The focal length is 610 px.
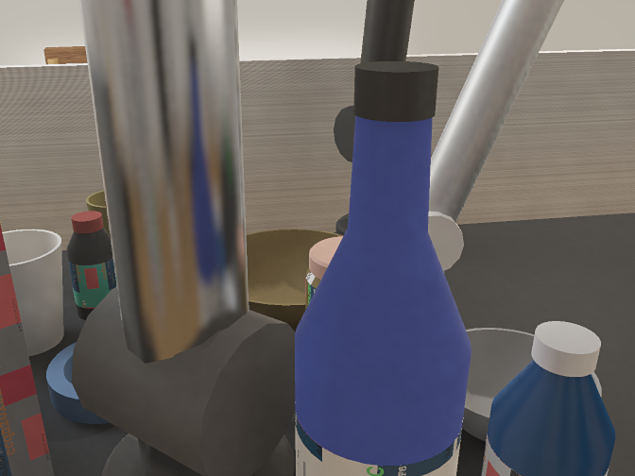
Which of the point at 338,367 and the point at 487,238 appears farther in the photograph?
the point at 487,238

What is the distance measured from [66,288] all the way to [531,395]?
56.0cm

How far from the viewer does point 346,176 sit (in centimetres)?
98.2

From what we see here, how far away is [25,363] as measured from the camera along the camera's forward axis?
13.99 inches

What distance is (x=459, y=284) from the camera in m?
0.716

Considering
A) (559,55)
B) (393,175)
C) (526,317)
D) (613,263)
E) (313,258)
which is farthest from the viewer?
(559,55)

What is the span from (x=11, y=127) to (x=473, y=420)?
752mm

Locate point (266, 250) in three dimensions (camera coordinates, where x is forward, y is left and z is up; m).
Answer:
(0.703, 0.060, -0.015)

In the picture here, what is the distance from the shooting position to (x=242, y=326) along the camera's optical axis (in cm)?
33.6

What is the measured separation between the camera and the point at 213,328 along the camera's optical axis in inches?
12.92

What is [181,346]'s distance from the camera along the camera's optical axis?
32.5cm

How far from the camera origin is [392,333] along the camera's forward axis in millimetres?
231

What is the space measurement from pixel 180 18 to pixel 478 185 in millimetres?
837

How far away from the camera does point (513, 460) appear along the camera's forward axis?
0.311 metres

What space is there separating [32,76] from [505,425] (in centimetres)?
79.0

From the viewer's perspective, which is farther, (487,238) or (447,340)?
(487,238)

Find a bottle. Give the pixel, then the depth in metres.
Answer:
(90,262), 0.606 metres

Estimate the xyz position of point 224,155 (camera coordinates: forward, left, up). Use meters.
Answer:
(0.301, 0.046, 0.041)
